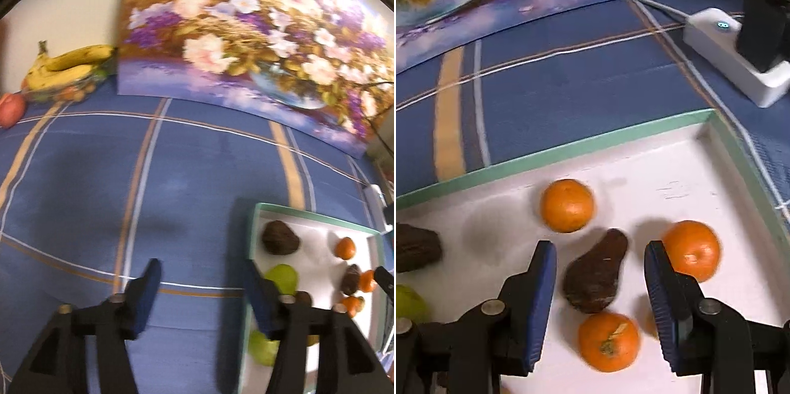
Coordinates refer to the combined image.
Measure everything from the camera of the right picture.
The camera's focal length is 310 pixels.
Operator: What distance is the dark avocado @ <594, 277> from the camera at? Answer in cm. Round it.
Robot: Around 16 cm.
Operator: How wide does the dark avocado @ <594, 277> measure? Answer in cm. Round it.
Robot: Around 3 cm.
